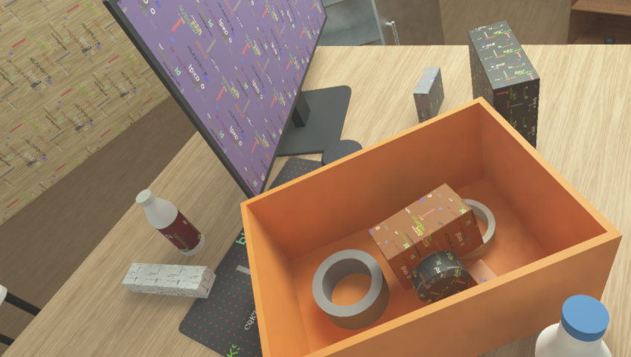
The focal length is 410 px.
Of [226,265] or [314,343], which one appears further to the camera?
[226,265]

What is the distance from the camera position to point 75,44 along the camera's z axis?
2.411 metres

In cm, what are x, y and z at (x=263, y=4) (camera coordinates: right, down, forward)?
(-9.7, -32.7, 77.1)

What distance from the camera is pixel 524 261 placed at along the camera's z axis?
578 mm

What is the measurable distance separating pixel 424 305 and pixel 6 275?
2424mm

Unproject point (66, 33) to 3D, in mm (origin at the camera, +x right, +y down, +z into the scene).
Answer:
(-1434, -834, 2362)

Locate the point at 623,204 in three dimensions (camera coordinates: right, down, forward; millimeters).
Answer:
(442, 38, 587)

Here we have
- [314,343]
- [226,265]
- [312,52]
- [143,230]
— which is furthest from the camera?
[312,52]

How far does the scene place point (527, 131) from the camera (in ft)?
1.985

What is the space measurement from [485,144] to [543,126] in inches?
7.24

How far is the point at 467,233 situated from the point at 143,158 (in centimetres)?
230.3

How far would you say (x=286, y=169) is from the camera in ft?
2.890

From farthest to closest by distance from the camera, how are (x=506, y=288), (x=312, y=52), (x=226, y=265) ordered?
(x=312, y=52) > (x=226, y=265) > (x=506, y=288)

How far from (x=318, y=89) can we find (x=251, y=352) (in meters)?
0.634

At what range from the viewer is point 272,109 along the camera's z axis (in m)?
0.781

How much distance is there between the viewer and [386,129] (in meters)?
0.858

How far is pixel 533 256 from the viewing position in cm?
57.8

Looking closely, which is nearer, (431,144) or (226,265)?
(431,144)

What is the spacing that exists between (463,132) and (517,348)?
29.9cm

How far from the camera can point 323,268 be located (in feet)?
2.056

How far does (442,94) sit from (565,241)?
1.397 ft

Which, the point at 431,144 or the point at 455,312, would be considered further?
the point at 431,144

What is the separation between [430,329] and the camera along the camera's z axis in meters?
0.436
